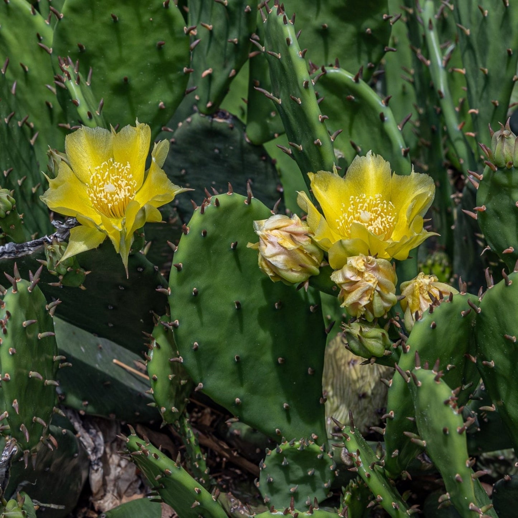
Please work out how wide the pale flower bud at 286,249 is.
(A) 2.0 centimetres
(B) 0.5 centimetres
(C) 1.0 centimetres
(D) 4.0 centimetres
D

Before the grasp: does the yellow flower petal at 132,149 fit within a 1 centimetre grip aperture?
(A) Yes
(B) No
B

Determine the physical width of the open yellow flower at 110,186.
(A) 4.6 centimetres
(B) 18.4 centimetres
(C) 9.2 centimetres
C

